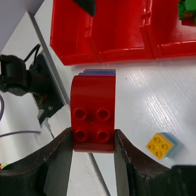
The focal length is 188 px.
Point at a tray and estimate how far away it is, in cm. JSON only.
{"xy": [120, 23], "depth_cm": 40.7}
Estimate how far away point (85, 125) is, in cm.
13.5
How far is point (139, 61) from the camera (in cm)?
38.0
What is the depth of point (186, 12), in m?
0.30
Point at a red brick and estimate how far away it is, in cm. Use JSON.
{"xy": [92, 114], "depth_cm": 13.3}
